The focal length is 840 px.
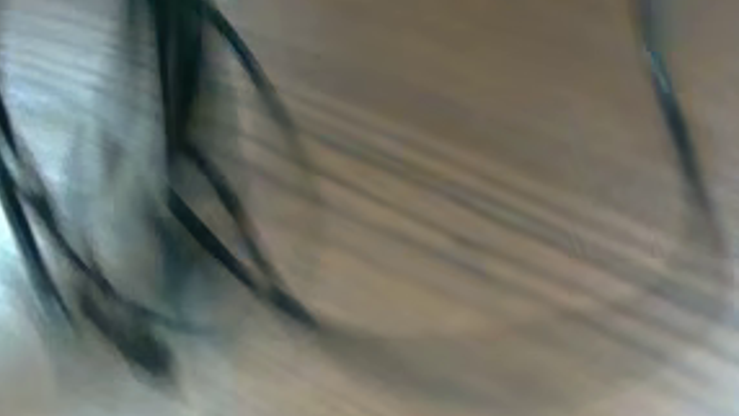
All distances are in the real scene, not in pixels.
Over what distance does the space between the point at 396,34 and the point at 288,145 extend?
53mm

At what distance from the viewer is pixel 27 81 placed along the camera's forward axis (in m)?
0.317

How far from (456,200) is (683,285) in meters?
0.067

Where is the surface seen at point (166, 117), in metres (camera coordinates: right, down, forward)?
(-0.074, -0.033, 0.298)

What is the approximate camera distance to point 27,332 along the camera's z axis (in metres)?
0.366

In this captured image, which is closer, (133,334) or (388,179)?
(388,179)

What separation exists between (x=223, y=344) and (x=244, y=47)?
0.384ft

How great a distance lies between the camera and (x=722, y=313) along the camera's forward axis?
9.85 inches

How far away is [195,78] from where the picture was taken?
0.288 meters

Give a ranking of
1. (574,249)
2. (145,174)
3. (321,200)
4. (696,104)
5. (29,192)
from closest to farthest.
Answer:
(696,104), (574,249), (321,200), (145,174), (29,192)

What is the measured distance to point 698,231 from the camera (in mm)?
245

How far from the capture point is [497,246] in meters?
0.268

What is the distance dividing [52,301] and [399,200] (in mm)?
173

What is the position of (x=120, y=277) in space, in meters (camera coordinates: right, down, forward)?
(-0.102, 0.028, 0.332)

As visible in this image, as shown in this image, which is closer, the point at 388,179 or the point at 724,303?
the point at 724,303

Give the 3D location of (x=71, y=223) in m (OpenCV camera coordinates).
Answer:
(-0.123, 0.006, 0.332)

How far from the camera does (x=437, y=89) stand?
0.846ft

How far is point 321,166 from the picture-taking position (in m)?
0.281

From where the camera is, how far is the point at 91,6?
29.4cm

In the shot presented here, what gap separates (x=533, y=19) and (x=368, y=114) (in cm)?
5.7

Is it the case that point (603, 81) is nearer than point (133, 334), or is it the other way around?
point (603, 81)

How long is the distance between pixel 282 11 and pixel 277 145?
4.5 centimetres

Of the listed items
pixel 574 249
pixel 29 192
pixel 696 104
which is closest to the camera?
pixel 696 104
